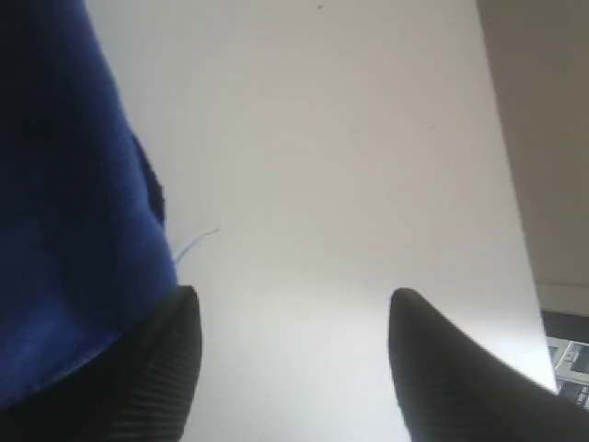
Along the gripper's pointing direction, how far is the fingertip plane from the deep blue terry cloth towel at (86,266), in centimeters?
3.6 centimeters.
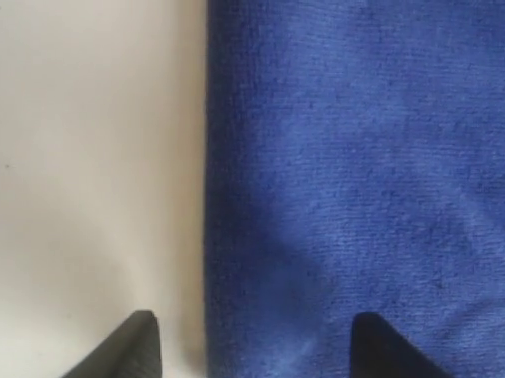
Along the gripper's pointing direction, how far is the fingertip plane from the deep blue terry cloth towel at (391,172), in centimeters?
2.6 centimeters.
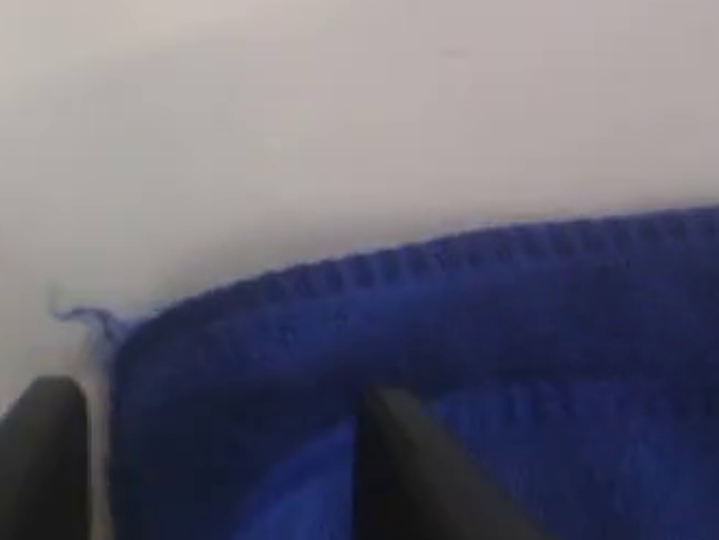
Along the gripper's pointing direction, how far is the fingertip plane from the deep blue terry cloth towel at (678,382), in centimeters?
3.8 centimeters.
